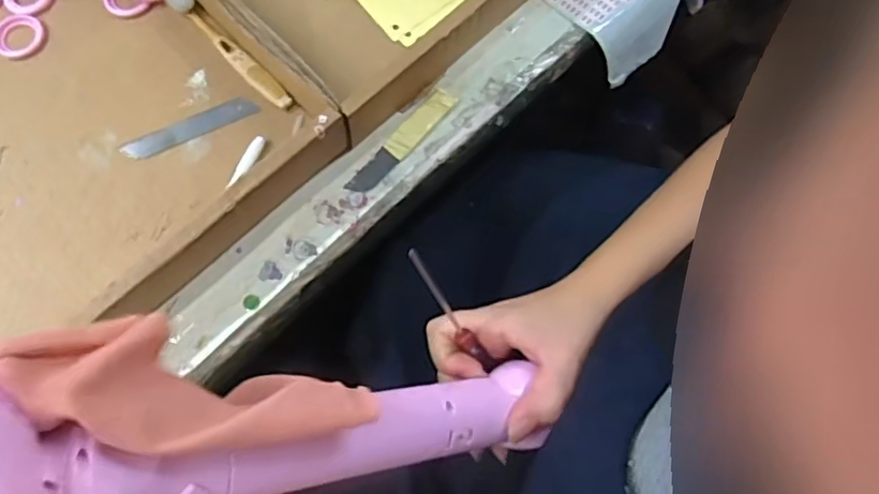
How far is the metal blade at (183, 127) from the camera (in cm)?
48.8
